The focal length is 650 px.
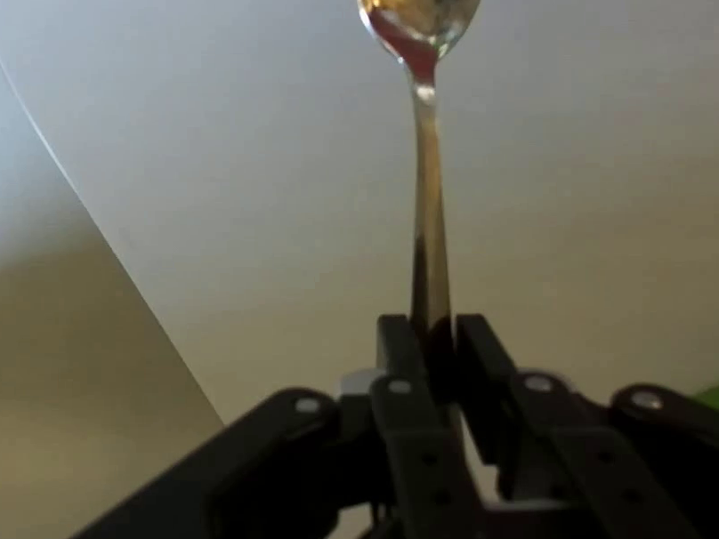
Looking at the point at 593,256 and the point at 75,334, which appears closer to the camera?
the point at 593,256

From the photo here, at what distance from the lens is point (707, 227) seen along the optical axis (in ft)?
0.754

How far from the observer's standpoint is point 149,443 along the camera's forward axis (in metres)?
0.576

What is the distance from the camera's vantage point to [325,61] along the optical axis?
0.218m

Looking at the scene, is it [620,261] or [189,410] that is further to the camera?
[189,410]

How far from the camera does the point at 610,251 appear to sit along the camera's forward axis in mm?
236

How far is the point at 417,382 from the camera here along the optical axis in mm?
130

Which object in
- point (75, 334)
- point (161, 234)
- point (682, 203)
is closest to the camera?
point (682, 203)

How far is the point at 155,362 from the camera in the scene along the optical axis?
1.828 feet

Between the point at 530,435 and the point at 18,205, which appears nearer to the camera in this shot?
the point at 530,435

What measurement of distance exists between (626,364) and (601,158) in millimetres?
82

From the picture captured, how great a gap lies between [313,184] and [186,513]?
0.522 feet

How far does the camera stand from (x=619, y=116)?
0.217 meters

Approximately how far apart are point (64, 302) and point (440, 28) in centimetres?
47.1

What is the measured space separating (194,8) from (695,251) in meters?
0.189

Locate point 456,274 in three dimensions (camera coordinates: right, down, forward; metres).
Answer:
(0.036, 0.002, 0.244)

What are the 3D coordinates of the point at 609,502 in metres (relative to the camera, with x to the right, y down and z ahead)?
(0.034, 0.031, 0.090)

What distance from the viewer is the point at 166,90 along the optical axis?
0.226 metres

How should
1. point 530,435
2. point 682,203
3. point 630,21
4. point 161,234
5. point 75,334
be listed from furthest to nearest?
1. point 75,334
2. point 161,234
3. point 682,203
4. point 630,21
5. point 530,435

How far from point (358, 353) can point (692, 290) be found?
0.405 ft

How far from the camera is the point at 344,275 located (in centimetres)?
24.9

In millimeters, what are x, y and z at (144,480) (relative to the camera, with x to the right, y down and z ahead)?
(-190, 186, 563)

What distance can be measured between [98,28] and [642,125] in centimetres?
18.4
